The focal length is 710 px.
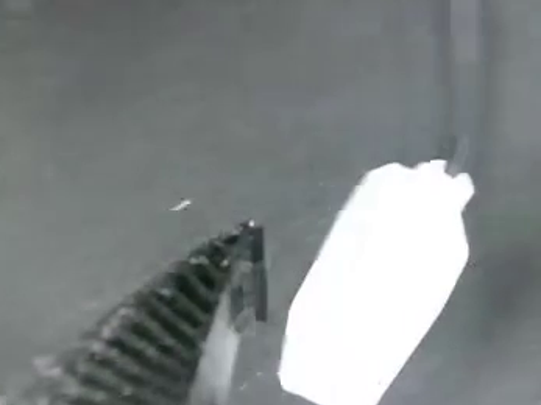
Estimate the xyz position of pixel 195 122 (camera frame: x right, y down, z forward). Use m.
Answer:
(-0.016, -0.017, 0.148)

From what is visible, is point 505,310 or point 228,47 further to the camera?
point 505,310

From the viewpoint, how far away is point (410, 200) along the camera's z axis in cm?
14.9

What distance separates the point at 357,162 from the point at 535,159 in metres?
0.038

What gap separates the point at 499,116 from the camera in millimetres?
142

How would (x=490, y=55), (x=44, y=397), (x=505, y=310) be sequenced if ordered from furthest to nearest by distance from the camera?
(x=505, y=310) > (x=490, y=55) > (x=44, y=397)

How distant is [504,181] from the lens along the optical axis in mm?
150

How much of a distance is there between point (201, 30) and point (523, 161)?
7.2 centimetres

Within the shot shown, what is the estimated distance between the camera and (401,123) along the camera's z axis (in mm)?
145

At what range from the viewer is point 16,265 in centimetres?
17.2

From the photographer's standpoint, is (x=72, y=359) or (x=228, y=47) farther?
(x=228, y=47)

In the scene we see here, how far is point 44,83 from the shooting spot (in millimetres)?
148

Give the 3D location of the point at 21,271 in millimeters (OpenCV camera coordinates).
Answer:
(-58, 16, 172)

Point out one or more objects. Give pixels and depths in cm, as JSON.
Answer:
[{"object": "loose white plug", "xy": [378, 285], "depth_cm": 14.7}]

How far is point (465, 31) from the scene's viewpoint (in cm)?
13.4

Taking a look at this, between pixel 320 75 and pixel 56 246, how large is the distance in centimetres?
7.4

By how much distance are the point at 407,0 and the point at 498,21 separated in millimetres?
18

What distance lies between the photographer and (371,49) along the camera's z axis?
0.451ft
